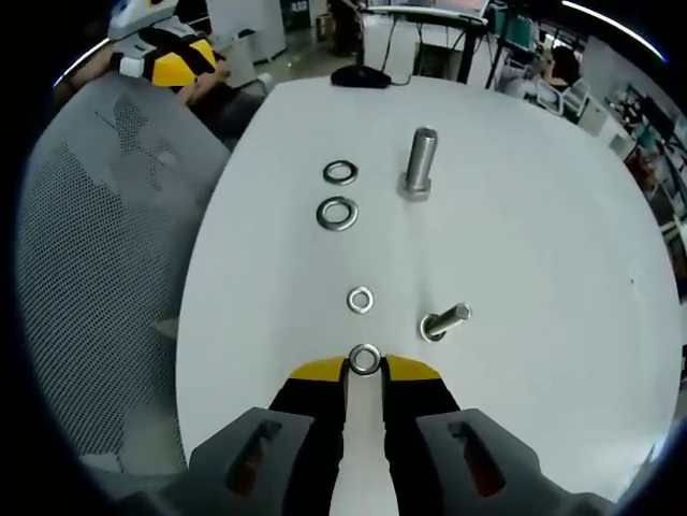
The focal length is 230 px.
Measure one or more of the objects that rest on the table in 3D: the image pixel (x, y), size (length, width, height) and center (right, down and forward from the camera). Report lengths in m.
1. silver metal bolt: [433, 327]; [0.018, 0.015, 0.062]; [0.057, 0.038, 0.120] m

